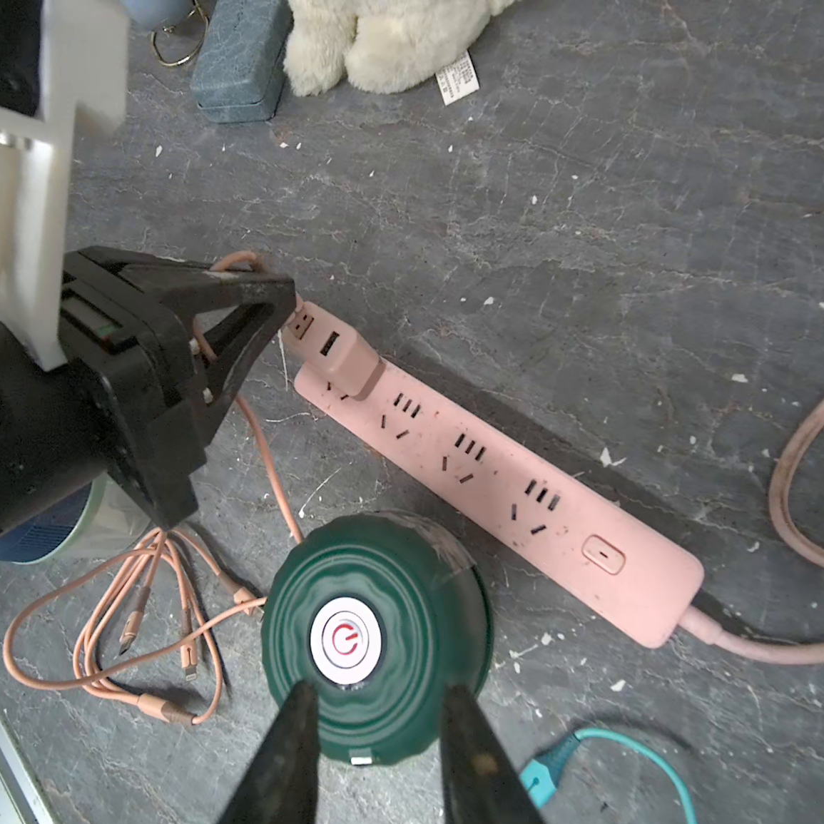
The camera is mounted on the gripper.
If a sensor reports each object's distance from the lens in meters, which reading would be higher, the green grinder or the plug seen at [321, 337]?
The plug.

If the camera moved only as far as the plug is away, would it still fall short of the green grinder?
No.

